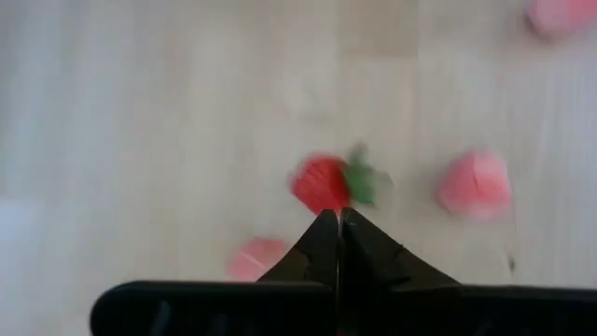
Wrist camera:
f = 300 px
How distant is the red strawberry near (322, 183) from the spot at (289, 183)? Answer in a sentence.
The spot at (289, 183) and the red strawberry near (322, 183) are 3.2 centimetres apart.
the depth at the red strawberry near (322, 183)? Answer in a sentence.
From the viewpoint of this photo, the red strawberry near (322, 183) is 14.1 centimetres away.
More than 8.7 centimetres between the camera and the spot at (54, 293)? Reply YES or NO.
YES
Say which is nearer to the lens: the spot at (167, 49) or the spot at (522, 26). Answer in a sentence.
Weighing the spot at (167, 49) against the spot at (522, 26) for camera distance, the nearer is the spot at (522, 26).
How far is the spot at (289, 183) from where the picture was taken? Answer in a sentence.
Looking through the camera, the spot at (289, 183) is about 16.9 centimetres away.
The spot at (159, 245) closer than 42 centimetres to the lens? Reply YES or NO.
YES
